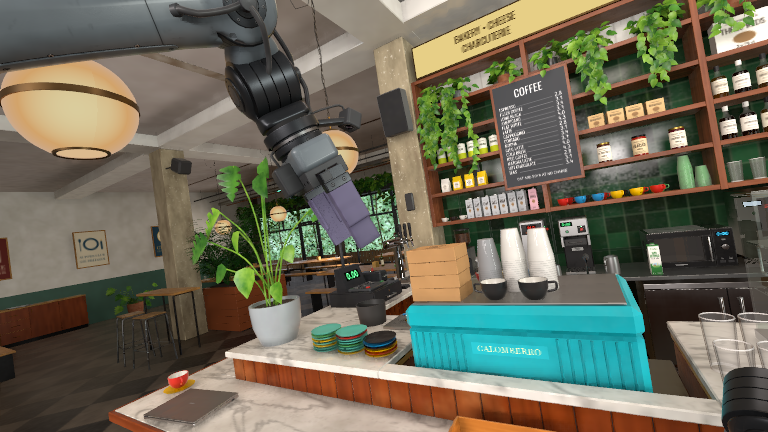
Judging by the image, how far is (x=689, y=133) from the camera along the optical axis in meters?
2.74

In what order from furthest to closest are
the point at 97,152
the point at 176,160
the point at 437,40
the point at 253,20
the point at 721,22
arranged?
the point at 176,160 > the point at 437,40 > the point at 721,22 > the point at 97,152 > the point at 253,20

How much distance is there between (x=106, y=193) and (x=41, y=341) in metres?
4.35

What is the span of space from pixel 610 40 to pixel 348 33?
102.87 inches

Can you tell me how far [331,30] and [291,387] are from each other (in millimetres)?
3639

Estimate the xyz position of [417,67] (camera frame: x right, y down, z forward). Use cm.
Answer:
(36.8, -163.2, 362.1)

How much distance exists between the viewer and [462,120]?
3.71 m

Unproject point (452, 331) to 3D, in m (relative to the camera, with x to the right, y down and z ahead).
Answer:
(0.245, 0.413, 1.179)

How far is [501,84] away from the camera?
3.16m

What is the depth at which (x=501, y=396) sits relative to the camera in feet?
3.36

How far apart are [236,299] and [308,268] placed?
5440 mm

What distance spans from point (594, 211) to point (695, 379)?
7.899ft

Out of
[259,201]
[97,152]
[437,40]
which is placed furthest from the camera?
[259,201]

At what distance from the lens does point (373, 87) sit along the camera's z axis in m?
5.44

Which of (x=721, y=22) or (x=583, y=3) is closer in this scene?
(x=721, y=22)

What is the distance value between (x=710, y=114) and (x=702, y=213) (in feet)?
2.67

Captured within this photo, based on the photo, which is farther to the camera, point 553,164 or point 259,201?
point 259,201

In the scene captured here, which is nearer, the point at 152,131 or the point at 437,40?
the point at 437,40

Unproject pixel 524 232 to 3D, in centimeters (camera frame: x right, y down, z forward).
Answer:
(135.5, 15.9, 317.9)

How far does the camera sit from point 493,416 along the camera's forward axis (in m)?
1.04

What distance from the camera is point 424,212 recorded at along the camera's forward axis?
363.7 cm

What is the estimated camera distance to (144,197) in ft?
36.38

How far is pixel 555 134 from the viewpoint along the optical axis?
294.9 cm
